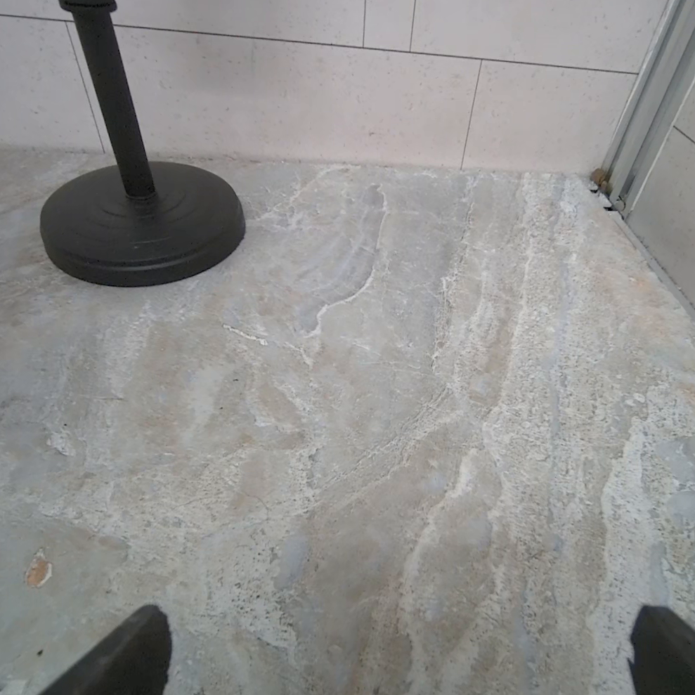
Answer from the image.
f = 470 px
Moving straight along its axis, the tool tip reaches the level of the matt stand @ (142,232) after 22 cm.
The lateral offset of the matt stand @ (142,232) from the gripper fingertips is 15 cm left.
